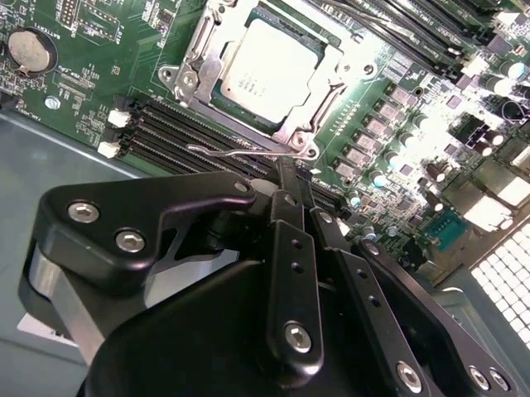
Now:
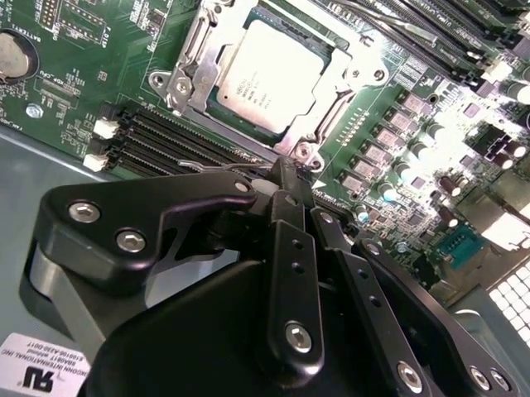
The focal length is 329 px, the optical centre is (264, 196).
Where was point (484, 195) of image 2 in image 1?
[468, 181]
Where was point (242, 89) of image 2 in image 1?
[243, 82]
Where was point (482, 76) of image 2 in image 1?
[461, 70]
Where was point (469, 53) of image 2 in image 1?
[449, 49]
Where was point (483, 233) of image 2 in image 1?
[465, 215]
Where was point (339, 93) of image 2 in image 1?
[332, 86]
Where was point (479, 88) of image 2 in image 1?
[458, 80]
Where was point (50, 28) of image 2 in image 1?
[69, 26]
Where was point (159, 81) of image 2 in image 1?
[167, 75]
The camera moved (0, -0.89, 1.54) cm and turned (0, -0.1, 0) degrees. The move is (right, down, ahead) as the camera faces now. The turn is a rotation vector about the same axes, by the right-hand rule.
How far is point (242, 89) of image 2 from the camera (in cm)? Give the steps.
In image 1: (243, 82)
Lens distortion: small
With the camera's turn undone = (243, 82) rotated by (0, 0.1, 0) degrees = (244, 82)
Parallax in y = 82 - 89 = -7 px, too small to triangulate
Depth by eye ≈ 15.8 cm
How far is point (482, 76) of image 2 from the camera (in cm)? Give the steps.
In image 1: (461, 70)
Lens distortion: small
With the camera's turn undone = (461, 70) rotated by (0, 0.1, 0) degrees = (462, 70)
Parallax in x = 462 - 482 = -20 px
Pixels from centre = 462 - 264 = 198 px
Depth = (focal length * move right - pixels from centre * move ahead) / parallax = (329 * 0 - 198 * 1.54) / (-20) = (0 - 304.92) / (-20) = -304.92 / (-20) = 15.2 cm
